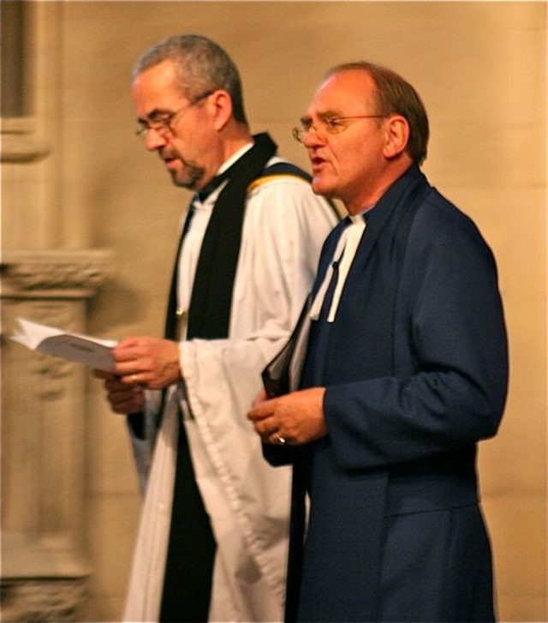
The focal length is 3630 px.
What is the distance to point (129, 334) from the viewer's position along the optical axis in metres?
15.1

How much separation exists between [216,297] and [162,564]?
90cm

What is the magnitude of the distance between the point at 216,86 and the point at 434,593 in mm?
3943

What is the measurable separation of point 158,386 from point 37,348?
0.66 m

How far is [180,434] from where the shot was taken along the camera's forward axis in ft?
39.3

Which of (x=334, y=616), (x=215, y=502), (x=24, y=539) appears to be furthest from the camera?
(x=24, y=539)

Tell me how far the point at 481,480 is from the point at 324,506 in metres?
6.13

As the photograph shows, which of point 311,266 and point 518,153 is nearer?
point 311,266

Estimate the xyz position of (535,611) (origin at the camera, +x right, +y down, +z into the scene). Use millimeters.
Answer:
(1076, 1233, 14922)

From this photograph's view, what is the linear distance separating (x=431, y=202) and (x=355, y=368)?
0.46m

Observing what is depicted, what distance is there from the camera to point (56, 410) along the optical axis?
14.9 meters

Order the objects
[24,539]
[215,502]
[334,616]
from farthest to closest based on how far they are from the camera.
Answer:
[24,539], [215,502], [334,616]

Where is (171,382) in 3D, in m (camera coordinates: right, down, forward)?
(-0.32, 0.22, 11.46)

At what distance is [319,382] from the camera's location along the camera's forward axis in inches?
363

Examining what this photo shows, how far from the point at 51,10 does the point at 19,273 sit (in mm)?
1157

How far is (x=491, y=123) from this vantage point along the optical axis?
15.0 metres

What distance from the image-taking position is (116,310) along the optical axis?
49.5 feet

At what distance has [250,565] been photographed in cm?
1160

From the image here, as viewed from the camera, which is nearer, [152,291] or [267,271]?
[267,271]

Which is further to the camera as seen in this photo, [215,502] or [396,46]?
[396,46]

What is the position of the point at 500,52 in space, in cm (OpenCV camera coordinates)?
(94, -107, 1502)

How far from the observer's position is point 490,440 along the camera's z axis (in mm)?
15062

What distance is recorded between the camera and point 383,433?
8.70 metres
